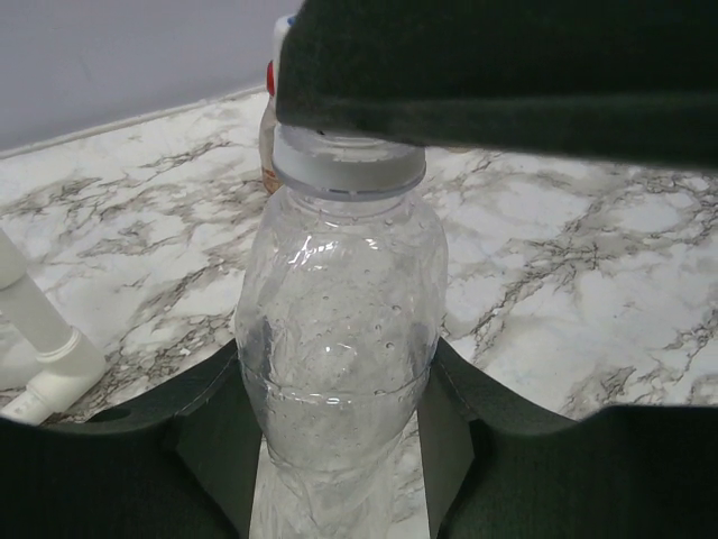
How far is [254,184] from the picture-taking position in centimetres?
47.9

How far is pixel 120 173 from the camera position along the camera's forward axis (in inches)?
18.78

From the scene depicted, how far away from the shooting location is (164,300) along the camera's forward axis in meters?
0.399

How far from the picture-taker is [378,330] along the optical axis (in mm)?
95

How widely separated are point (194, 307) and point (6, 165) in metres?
0.289

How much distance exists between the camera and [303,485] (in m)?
0.113

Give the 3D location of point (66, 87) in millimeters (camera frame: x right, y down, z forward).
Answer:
(-326, -207, 478)

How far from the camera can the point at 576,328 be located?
1.347 ft

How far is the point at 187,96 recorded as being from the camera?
549 mm

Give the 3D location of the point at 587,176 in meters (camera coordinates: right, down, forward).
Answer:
(0.267, -0.117, 0.520)

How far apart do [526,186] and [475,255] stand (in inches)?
4.89

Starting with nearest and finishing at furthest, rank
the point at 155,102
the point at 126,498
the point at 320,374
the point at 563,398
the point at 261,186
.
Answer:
the point at 126,498 < the point at 320,374 < the point at 563,398 < the point at 261,186 < the point at 155,102

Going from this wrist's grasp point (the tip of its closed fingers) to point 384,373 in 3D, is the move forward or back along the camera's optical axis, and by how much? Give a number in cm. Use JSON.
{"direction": "back", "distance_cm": 5.2}

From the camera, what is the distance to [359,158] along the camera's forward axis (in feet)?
0.276

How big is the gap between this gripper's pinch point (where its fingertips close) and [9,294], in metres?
0.252

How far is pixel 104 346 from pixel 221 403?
34.7 centimetres

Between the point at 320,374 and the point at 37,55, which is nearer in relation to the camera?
the point at 320,374

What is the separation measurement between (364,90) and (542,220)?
0.468 meters

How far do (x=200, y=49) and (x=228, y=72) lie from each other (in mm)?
45

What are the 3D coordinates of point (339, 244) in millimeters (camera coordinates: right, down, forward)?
(-5, -6, 92)

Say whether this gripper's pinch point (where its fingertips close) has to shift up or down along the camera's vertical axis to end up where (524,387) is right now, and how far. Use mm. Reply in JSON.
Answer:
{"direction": "down", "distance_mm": 78}

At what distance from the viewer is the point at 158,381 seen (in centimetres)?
36.0

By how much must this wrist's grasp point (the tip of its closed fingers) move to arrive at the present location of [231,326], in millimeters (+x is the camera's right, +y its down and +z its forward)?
(-109, 26, 240)

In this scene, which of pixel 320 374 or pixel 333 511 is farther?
pixel 333 511

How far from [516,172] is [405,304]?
0.470 metres

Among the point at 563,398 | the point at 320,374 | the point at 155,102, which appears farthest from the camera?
the point at 155,102

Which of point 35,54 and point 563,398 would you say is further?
point 35,54
